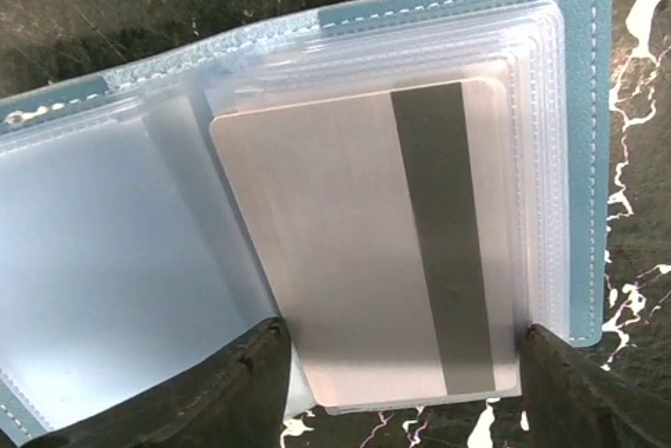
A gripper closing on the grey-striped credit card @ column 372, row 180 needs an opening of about 0.05 m.
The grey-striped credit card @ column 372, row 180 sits 0.12 m from the camera.
